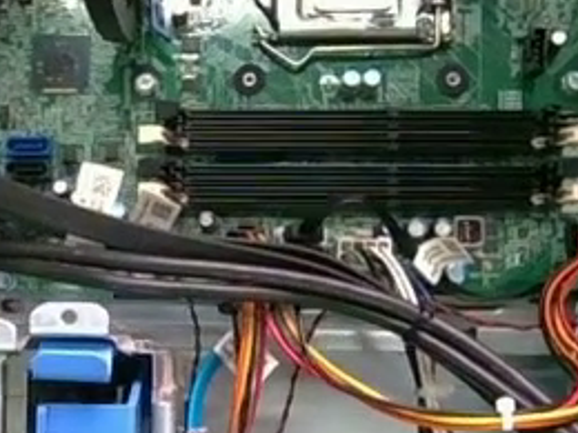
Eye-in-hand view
Of the surface at (121, 240) and the surface at (347, 36), the shallower in depth is the surface at (121, 240).
From the viewpoint of this photo, the surface at (90, 291) is 32.8 cm away.
Seen from the camera, the surface at (274, 76) lies at a depth of 34.1 cm.
The image puts the surface at (45, 16) at a depth of 33.6 cm.
